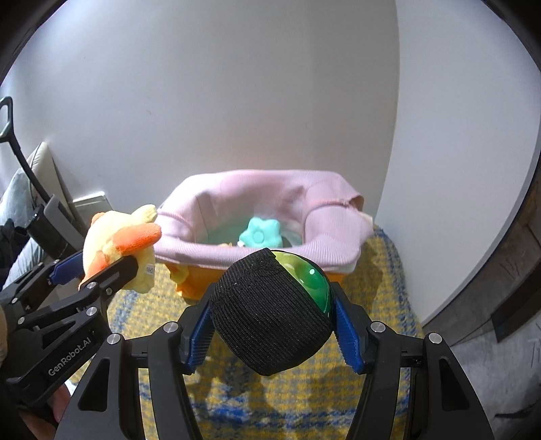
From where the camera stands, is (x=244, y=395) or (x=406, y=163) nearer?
(x=244, y=395)

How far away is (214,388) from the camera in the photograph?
0.22 m

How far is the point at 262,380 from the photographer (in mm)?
233

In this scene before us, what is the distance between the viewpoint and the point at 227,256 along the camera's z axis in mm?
225

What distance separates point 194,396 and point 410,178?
527 millimetres

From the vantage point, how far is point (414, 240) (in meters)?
0.32

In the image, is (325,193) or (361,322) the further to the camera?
(325,193)

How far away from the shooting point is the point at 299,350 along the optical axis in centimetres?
7.2

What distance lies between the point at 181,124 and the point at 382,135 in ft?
1.50

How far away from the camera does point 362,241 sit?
9.07 inches

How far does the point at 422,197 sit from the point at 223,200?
354 millimetres

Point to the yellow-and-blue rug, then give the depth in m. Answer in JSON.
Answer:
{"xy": [382, 271], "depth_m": 0.347}

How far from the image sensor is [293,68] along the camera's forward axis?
1.003 feet

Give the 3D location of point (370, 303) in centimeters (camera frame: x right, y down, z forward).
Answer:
(15.9, 11.9, 30.2)

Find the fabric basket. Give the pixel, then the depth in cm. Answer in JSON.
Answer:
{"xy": [271, 200], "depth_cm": 36.3}

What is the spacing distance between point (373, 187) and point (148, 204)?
2.152 feet

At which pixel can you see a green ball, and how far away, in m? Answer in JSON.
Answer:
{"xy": [311, 281], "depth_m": 0.089}

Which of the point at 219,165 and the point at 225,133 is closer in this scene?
the point at 225,133

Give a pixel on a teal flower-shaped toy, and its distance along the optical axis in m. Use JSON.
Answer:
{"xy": [259, 235], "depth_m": 0.361}

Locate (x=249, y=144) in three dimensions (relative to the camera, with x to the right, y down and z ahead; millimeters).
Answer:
(-55, -194, 432)

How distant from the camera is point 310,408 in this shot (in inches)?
7.70
